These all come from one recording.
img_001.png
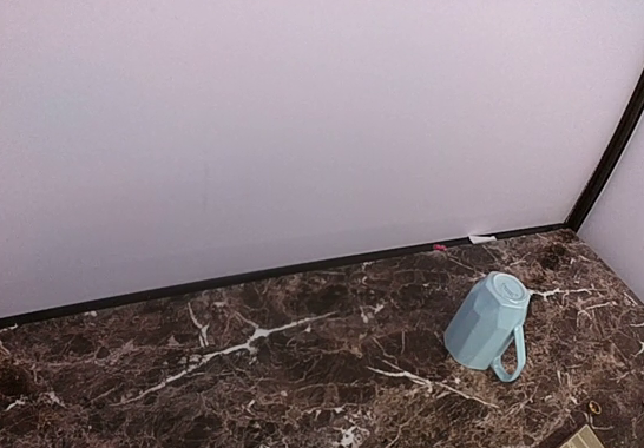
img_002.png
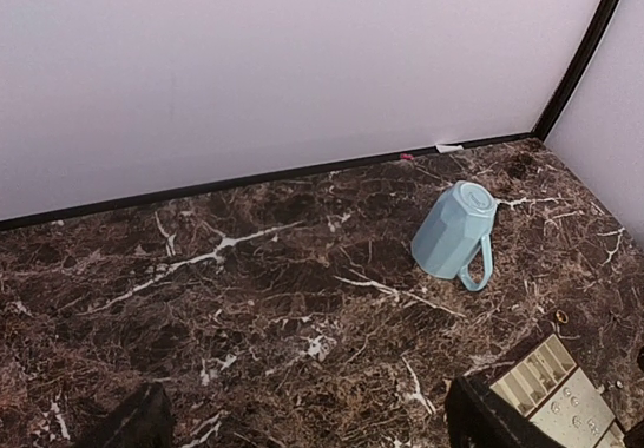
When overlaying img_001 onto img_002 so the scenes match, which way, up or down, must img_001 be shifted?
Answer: up
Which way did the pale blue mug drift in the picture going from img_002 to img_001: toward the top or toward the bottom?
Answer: toward the bottom
